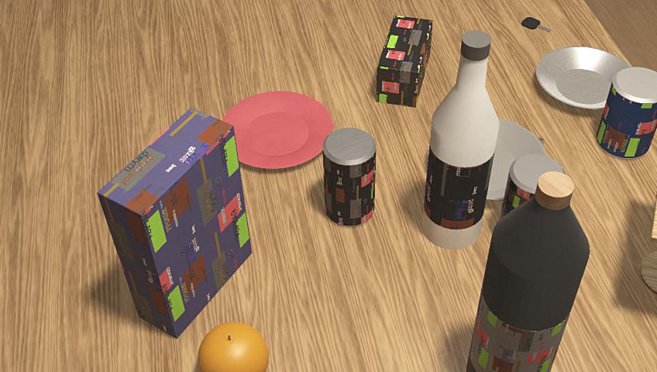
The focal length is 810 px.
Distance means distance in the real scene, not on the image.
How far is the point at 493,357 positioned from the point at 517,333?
0.195 feet

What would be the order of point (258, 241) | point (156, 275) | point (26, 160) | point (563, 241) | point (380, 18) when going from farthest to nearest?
1. point (380, 18)
2. point (26, 160)
3. point (258, 241)
4. point (156, 275)
5. point (563, 241)

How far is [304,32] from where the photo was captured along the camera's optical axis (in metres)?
1.360

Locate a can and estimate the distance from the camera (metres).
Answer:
(629, 114), 1.080 metres

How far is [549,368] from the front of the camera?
2.784 feet

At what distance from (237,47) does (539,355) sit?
0.751m

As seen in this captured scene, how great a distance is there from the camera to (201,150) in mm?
852

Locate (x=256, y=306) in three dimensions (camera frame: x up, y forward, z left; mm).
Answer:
(-146, 984, 88)

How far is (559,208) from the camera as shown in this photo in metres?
0.686

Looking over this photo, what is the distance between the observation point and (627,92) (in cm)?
107.0

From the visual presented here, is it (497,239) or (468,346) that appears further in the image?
(468,346)

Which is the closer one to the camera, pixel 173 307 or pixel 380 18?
pixel 173 307

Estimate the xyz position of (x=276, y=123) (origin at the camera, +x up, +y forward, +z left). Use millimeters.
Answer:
(92, 1201, 77)

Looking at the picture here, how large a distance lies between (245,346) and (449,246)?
0.308 m

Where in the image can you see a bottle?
(530, 282)

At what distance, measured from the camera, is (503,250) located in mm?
729

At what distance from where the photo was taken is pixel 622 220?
3.489 ft

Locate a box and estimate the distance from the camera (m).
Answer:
(179, 220), 0.857 m

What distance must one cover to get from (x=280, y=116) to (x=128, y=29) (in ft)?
1.160

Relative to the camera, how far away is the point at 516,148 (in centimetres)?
114.7
